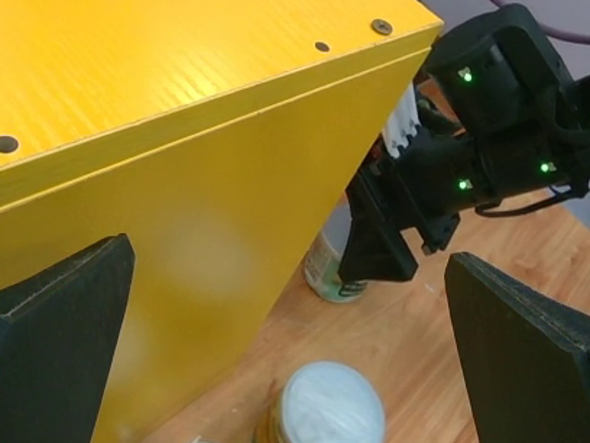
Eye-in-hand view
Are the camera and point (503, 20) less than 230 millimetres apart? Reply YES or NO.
NO
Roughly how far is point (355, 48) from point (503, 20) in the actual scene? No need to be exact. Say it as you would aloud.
one hundred ninety-six millimetres
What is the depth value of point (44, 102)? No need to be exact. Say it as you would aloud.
one hundred twenty-eight millimetres
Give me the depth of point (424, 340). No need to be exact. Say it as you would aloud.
five hundred sixty-three millimetres
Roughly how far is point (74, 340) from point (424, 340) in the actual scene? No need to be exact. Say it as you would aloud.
four hundred eighty-nine millimetres
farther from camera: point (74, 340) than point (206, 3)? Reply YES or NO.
NO
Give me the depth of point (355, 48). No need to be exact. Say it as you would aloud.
one hundred eighty-six millimetres
